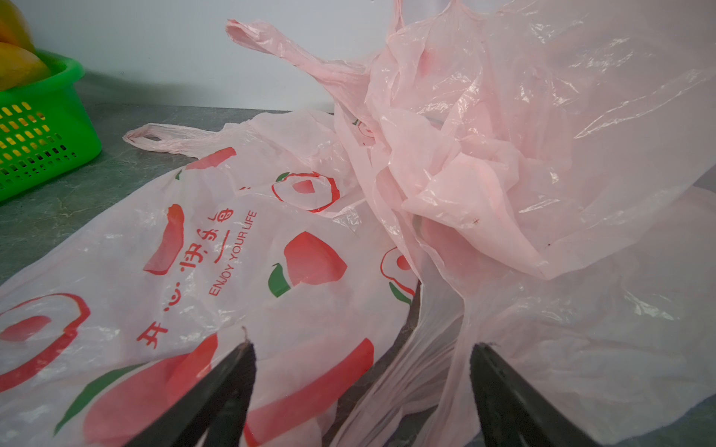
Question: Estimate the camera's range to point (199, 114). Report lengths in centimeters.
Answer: 42.4 centimeters

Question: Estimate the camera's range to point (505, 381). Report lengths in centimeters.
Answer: 6.9 centimeters

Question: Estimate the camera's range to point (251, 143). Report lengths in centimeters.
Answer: 27.1 centimeters

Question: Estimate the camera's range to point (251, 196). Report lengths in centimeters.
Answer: 21.4 centimeters

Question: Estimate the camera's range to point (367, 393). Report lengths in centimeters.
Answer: 15.3 centimeters

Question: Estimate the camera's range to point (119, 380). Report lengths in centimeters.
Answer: 12.3 centimeters

